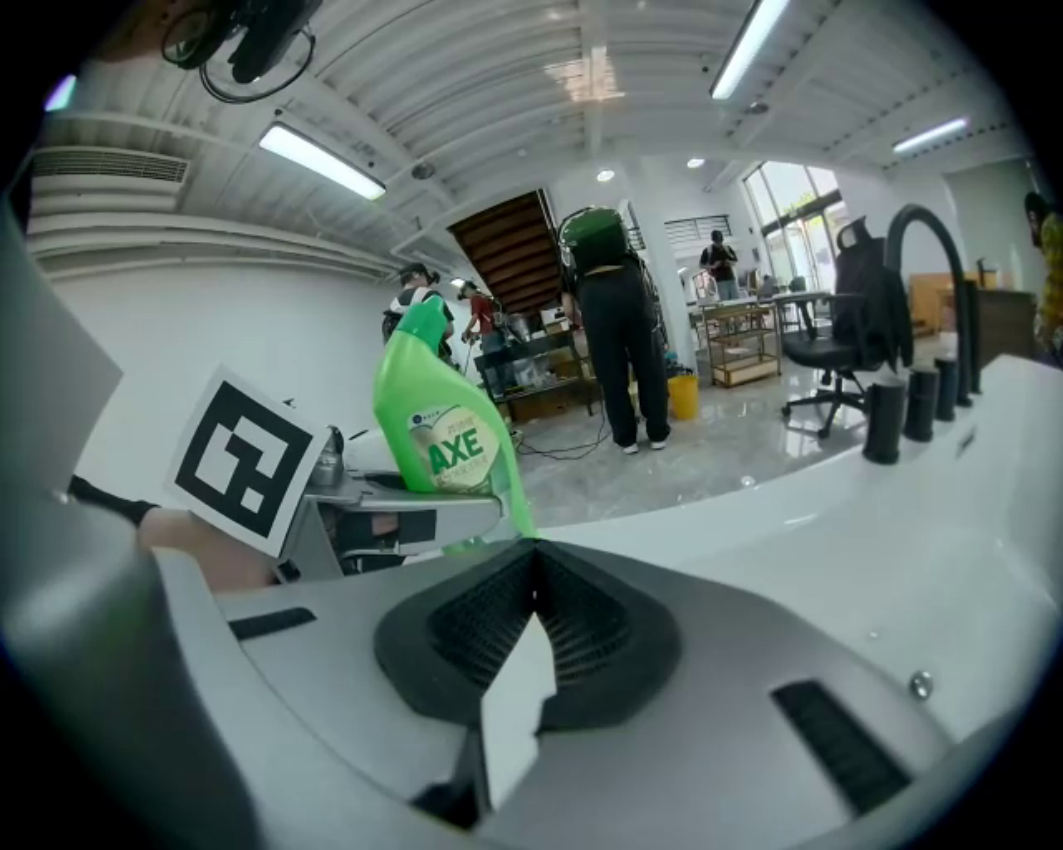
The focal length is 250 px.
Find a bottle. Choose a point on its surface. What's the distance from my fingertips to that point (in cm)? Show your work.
Where the fingertips would meet: at (519, 534), depth ≈ 10.7 cm
Bottle: at (444, 432), depth ≈ 16.2 cm
Ahead = object depth − fingertip depth = 16.2 − 10.7 = 5.5 cm
Right of the fingertips ≈ -5.3 cm
Down from the fingertips ≈ -4.2 cm
Total distance = √(ahead² + right² + down²) = √(5.5² + (-5.3)² + (-4.2)²) = 8.7 cm
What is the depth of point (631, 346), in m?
1.232
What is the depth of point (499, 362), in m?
2.340
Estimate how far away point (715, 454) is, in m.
1.189
